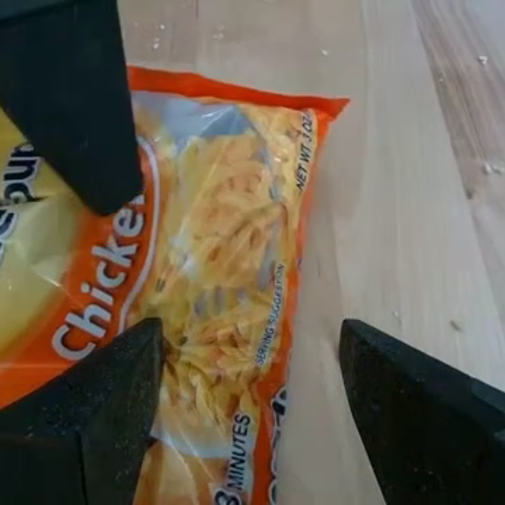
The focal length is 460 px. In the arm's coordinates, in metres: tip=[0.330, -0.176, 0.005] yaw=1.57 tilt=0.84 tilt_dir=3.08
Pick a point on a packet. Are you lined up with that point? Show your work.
Packet: pixel (216, 240)
Where the gripper would land if lowered straight down: (245, 342)
Offset right in the picture ≈ -0.007 m
Offset up in the picture ≈ 0.025 m
Picture right, in the arm's axes = (cos(yaw), sin(yaw)) = (cos(1.57), sin(1.57)) = (0.001, 1.000)
Picture up, in the arm's axes = (-sin(yaw), cos(yaw)) = (-1.000, 0.001)
Move = offset right · picture right + offset up · picture up = -0.007 · (0.001, 1.000) + 0.025 · (-1.000, 0.001) = (-0.025, -0.007) m
Goal = tip + move = (0.330, -0.176) + (-0.025, -0.007) = (0.305, -0.183) m
Length of the move = √((-0.025)² + (-0.007)²) = 0.026 m
Lined up (within 0.02 m)? 0.026 ≥ 0.02, so no
